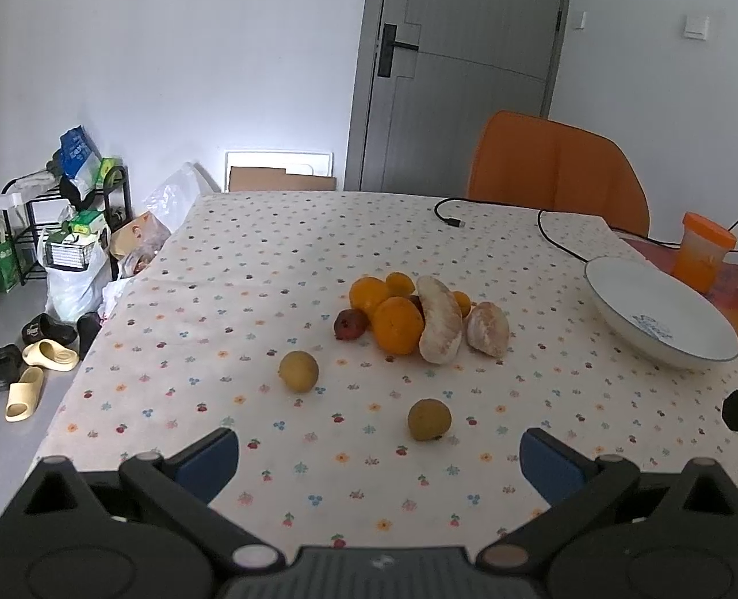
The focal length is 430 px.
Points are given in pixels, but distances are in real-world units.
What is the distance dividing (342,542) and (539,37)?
203.2 cm

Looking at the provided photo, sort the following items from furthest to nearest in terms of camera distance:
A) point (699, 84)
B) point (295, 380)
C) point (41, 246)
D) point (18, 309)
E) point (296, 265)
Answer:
point (18, 309) > point (41, 246) > point (699, 84) > point (296, 265) > point (295, 380)

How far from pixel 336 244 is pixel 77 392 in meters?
0.321

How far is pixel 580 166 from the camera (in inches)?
34.76

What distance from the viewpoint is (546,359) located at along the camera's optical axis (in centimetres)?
34.0

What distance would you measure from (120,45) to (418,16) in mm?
1261

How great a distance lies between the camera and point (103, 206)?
5.084ft

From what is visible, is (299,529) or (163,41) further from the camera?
(163,41)

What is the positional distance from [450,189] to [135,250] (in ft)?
4.582

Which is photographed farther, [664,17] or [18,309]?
[18,309]

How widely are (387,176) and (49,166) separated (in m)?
1.550

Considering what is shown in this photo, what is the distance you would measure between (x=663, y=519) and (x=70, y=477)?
11.8cm

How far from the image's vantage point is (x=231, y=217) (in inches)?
21.06

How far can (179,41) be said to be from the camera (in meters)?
1.419

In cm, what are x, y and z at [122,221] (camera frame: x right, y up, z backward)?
(-113.0, 37.8, -171.8)

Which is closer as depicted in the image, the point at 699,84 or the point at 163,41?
the point at 699,84

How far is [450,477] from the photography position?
23.3 centimetres

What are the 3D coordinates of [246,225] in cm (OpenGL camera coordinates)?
(-15.3, 9.4, -51.8)

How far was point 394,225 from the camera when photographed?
557mm

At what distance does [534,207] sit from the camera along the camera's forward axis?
2.887ft

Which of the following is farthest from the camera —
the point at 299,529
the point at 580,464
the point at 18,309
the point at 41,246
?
the point at 18,309

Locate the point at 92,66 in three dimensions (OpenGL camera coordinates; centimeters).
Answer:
(-121.3, 104.7, -138.2)

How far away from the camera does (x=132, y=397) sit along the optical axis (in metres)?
0.256
